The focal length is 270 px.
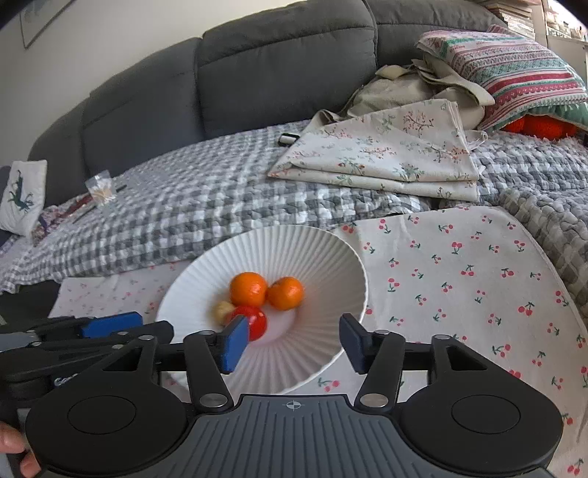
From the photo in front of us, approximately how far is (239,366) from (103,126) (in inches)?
43.30

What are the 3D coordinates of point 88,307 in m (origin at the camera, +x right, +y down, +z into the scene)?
(-0.355, 0.091, 0.369)

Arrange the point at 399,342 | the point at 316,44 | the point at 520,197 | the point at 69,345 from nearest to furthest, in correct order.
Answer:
the point at 399,342, the point at 69,345, the point at 520,197, the point at 316,44

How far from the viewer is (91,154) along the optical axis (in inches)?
33.38

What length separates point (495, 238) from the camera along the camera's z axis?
0.25 m

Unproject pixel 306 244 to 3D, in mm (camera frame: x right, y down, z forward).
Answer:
(13, -10, 306)

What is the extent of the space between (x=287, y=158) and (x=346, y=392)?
1.117 feet

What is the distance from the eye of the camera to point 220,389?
0.06 metres

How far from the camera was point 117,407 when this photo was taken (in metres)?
0.05

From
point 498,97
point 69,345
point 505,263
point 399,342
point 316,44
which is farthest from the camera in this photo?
point 316,44

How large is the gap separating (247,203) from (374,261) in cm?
19.6

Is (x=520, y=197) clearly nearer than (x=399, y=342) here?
No

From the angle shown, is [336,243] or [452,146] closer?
[336,243]

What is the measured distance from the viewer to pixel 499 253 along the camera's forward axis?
0.23m

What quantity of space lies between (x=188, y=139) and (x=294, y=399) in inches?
36.53

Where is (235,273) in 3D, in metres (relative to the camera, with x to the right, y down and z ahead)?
(-0.070, 0.022, 0.318)

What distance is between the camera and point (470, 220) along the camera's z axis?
281 millimetres

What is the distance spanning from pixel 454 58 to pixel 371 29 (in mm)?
349

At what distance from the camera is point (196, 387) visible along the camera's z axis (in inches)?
2.43

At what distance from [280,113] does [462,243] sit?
2.097 ft

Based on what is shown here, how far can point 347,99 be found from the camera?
662mm

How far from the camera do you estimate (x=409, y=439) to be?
0.140 feet

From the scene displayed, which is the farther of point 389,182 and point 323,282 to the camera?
point 389,182
